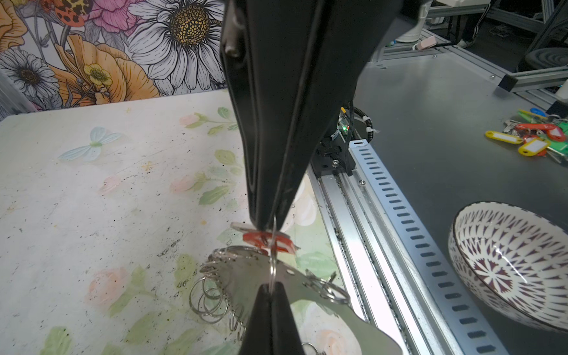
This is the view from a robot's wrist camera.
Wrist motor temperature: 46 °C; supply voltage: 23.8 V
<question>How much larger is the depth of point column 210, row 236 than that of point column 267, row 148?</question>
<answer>approximately 23.0 cm</answer>
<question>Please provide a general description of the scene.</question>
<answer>The dark fingers of a gripper extend over a pale surface printed with leaves and flowers, near a frayed grey item. A metal rail and a perforated strip separate this surface from a dark grey one, which holds a patterned bowl and a pile of colourful items. A bold floral design is visible in the background.</answer>
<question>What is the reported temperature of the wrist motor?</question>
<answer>46 °C</answer>
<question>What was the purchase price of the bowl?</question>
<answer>The photo cannot show that.</answer>
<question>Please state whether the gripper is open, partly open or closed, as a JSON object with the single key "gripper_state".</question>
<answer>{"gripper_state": "partly open"}</answer>
